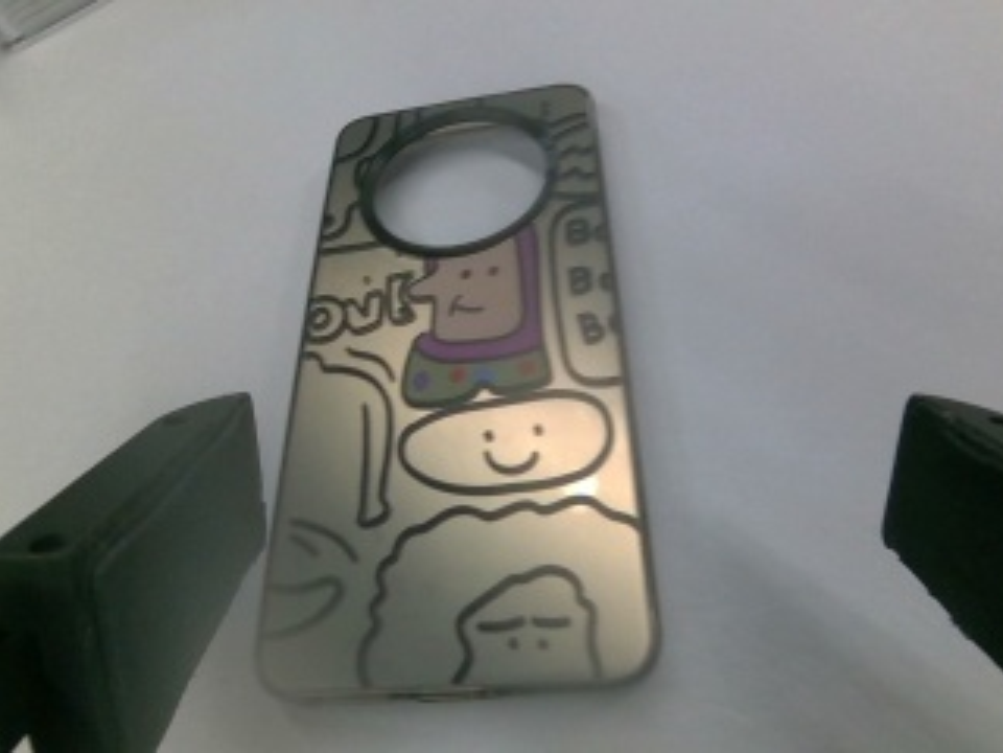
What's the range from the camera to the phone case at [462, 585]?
13.5 cm

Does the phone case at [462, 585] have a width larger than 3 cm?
yes

